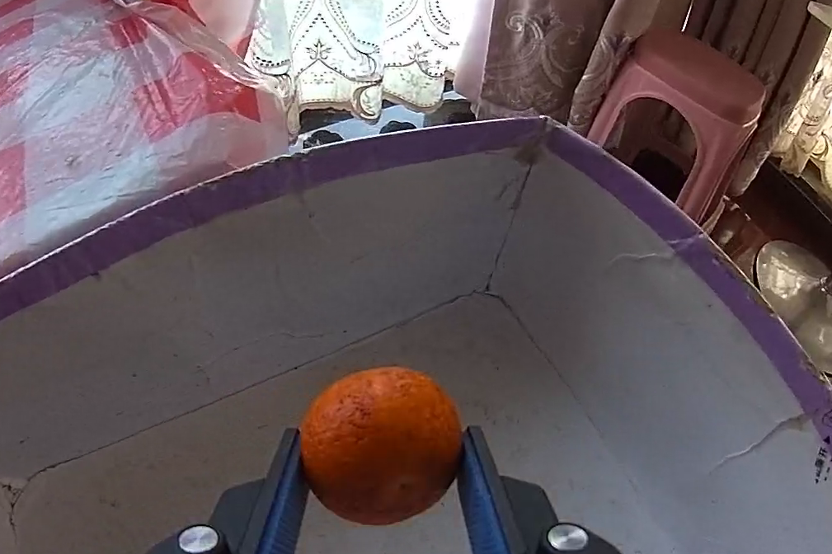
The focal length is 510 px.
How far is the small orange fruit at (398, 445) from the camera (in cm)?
11.2
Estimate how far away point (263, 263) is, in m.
0.193
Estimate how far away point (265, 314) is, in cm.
21.4
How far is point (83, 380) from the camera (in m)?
0.182
